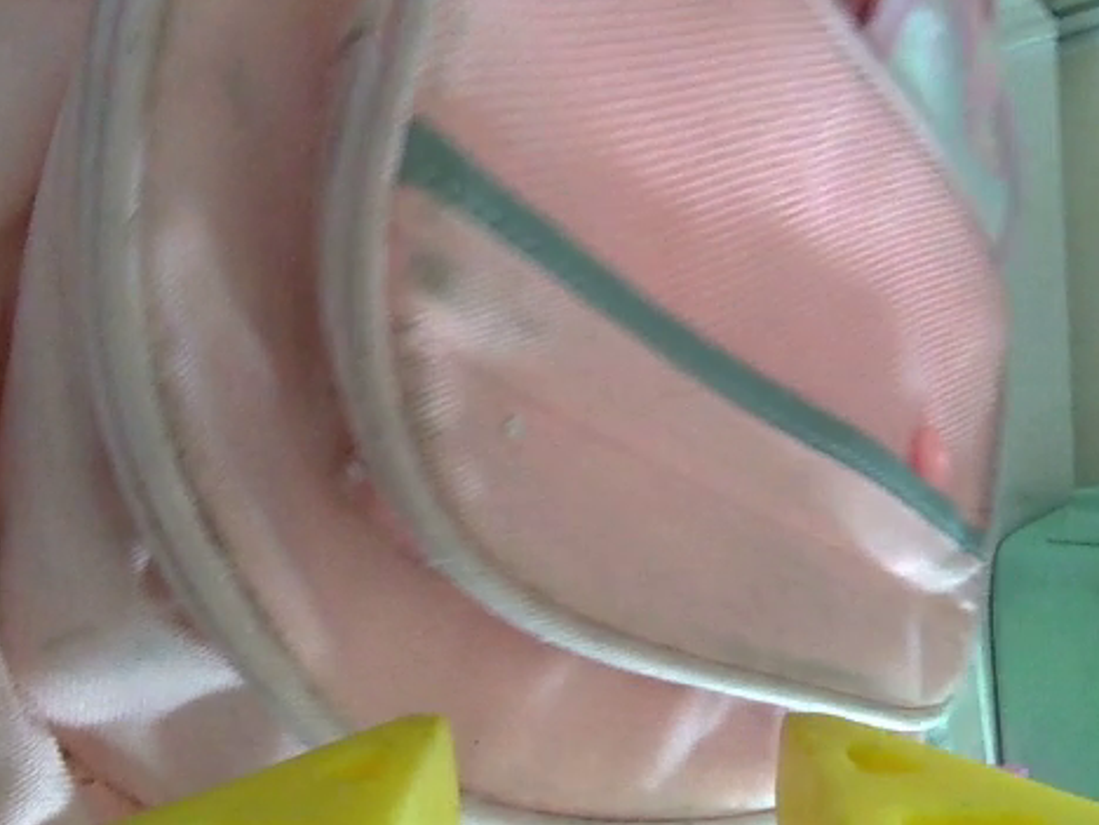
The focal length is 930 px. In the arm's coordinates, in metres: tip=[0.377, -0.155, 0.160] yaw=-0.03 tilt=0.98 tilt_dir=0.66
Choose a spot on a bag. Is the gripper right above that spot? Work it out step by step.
Bag: pixel (437, 290)
Where the gripper would land: (428, 720)
Gap right in the picture ≈ -0.001 m
Gap up in the picture ≈ 0.054 m
Picture right, in the arm's axes = (cos(yaw), sin(yaw)) = (cos(-0.03), sin(-0.03)) = (1.000, -0.030)
Picture up, in the arm's axes = (-sin(yaw), cos(yaw)) = (0.030, 1.000)
Move = gap right × picture right + gap up × picture up = -0.001 × (1.000, -0.030) + 0.054 × (0.030, 1.000) = (0.001, 0.054) m
Goal = tip + move = (0.377, -0.155) + (0.001, 0.054) = (0.378, -0.101) m
Distance to move = √(0.001² + 0.054²) = 0.054 m
Lined up (within 0.02 m)? 0.054 ≥ 0.02, so no
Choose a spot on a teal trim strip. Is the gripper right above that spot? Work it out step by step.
Teal trim strip: pixel (437, 168)
Where the gripper would land: (428, 720)
Gap right in the picture ≈ 0.000 m
Gap up in the picture ≈ 0.071 m
Picture right, in the arm's axes = (cos(yaw), sin(yaw)) = (cos(-0.03), sin(-0.03)) = (1.000, -0.030)
Picture up, in the arm's axes = (-sin(yaw), cos(yaw)) = (0.030, 1.000)
Move = gap right × picture right + gap up × picture up = 0.000 × (1.000, -0.030) + 0.071 × (0.030, 1.000) = (0.002, 0.071) m
Goal = tip + move = (0.377, -0.155) + (0.002, 0.071) = (0.379, -0.084) m
Distance to move = √(0.002² + 0.071²) = 0.071 m
Lined up (within 0.02 m)? 0.071 ≥ 0.02, so no
